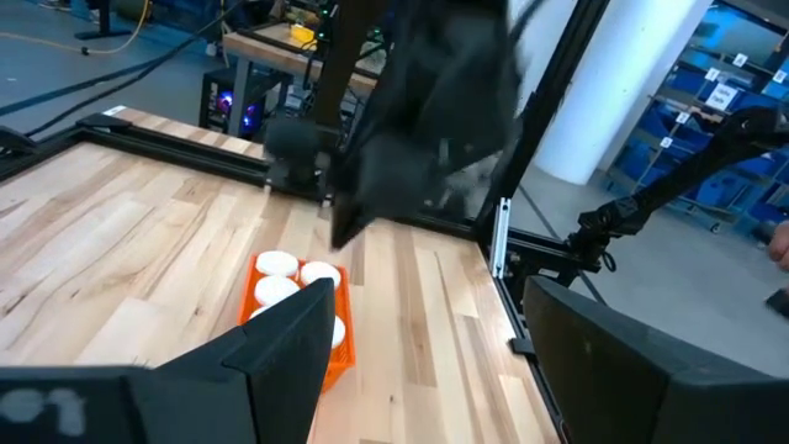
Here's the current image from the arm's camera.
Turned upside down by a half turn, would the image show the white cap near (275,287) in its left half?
No
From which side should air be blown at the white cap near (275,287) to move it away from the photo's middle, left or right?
Right
